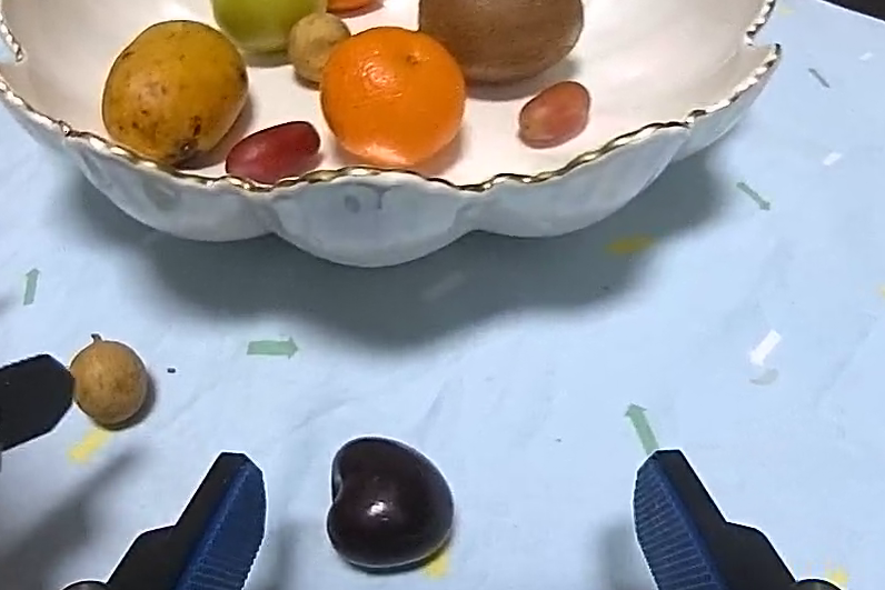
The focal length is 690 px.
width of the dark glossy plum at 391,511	2.5 cm
